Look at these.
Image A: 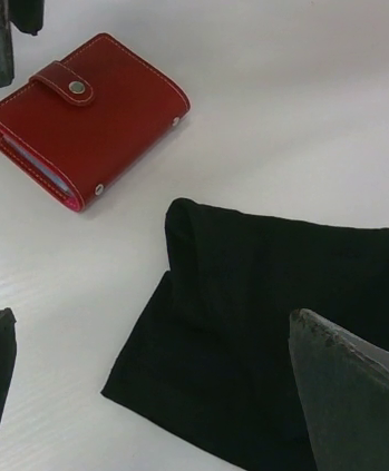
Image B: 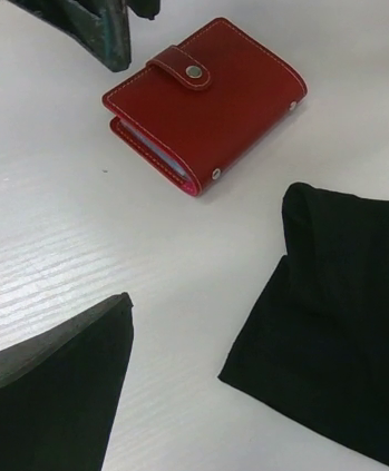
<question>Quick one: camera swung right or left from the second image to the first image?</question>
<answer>right</answer>
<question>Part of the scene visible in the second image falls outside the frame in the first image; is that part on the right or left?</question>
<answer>left</answer>
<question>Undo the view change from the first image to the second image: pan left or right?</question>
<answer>right</answer>
